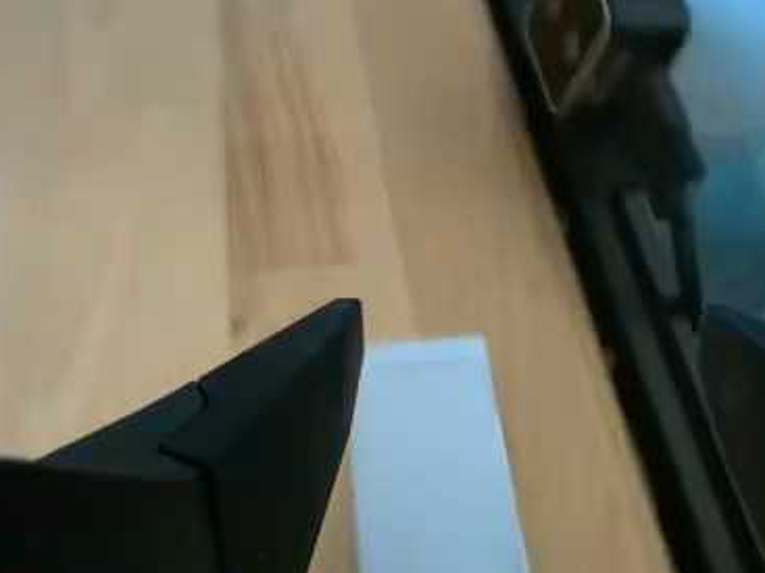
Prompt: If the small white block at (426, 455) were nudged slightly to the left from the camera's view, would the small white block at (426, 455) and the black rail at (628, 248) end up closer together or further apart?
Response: further apart

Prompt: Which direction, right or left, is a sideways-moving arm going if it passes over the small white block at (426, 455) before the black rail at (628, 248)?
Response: right

